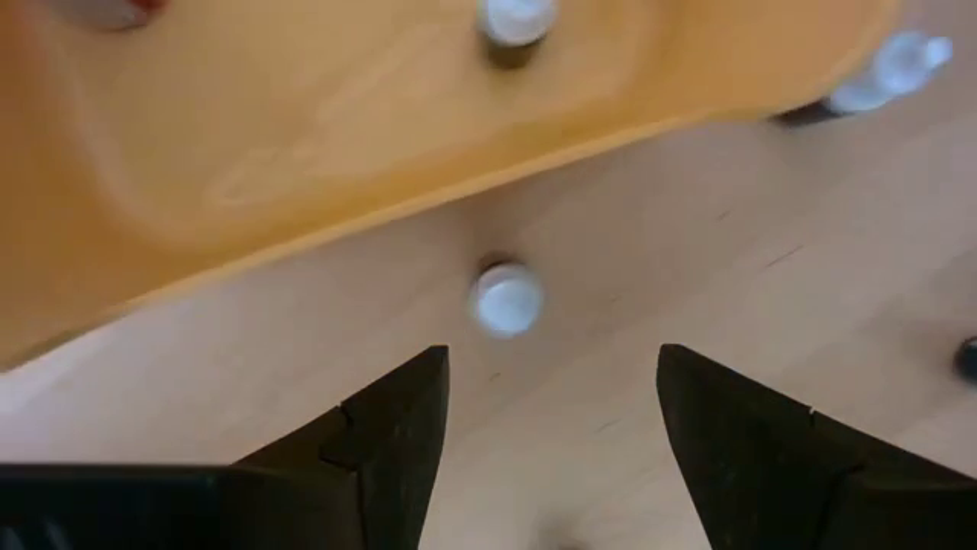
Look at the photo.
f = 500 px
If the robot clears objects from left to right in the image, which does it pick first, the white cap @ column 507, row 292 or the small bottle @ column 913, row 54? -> the white cap
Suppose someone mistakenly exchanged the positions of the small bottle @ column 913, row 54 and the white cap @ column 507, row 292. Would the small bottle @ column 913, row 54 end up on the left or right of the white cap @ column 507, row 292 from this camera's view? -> left
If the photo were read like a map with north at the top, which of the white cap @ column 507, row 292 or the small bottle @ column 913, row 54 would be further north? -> the small bottle
